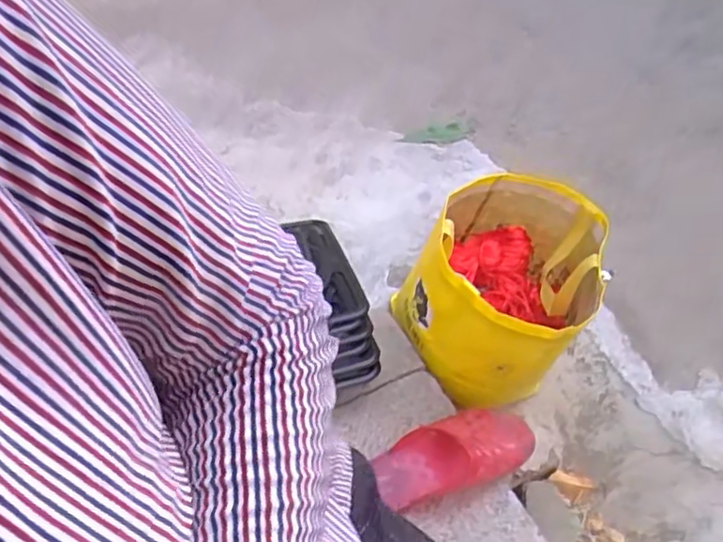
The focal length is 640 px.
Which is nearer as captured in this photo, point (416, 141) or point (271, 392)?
point (271, 392)

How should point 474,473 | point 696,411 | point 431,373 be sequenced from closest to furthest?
point 474,473, point 431,373, point 696,411

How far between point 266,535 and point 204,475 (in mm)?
35

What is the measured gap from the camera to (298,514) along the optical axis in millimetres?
253

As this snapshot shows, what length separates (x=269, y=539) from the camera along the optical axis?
243 millimetres

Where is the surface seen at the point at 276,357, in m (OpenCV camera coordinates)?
(-0.037, 0.038, 0.280)

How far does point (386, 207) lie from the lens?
1.181 m

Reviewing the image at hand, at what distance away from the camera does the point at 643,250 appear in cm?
112.3

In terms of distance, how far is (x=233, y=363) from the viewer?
275mm

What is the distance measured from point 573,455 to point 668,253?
0.399 meters

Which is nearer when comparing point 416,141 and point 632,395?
point 632,395

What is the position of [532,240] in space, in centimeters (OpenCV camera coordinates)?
(25.6, -4.6, 96.9)

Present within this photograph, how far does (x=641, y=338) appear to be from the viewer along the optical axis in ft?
3.460

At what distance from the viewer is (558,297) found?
90.7 cm

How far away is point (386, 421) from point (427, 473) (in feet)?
0.319

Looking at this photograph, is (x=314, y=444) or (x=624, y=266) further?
(x=624, y=266)

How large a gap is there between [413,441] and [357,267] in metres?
0.366

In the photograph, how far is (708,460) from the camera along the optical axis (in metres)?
0.949

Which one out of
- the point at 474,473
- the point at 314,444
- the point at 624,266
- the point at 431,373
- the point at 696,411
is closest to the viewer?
the point at 314,444

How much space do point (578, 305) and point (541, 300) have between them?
76 millimetres

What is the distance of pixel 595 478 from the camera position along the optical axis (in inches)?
38.02

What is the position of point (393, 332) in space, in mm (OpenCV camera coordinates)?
(47, 90, 943)

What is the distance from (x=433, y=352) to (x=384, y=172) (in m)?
0.579
